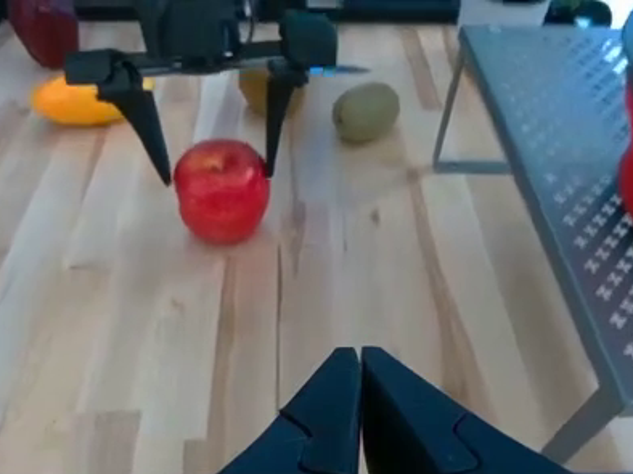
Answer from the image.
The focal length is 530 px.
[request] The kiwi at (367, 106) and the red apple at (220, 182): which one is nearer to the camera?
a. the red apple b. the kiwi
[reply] a
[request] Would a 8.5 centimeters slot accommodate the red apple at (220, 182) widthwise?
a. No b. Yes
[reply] b
